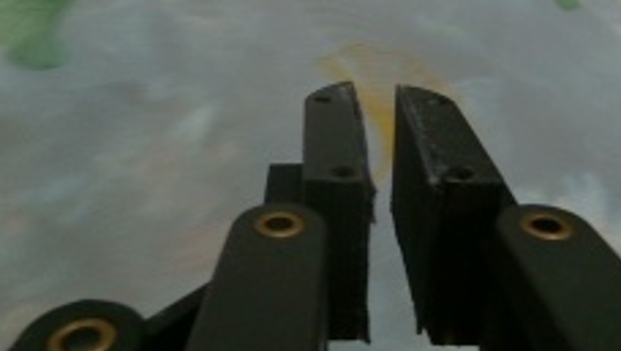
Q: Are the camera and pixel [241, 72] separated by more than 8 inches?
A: No.
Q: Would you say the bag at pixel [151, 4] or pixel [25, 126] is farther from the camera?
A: The bag at pixel [151, 4].
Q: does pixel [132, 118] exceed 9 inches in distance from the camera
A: No.
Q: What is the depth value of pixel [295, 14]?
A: About 6.6 inches.
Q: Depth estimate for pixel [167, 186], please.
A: About 5.5 inches.
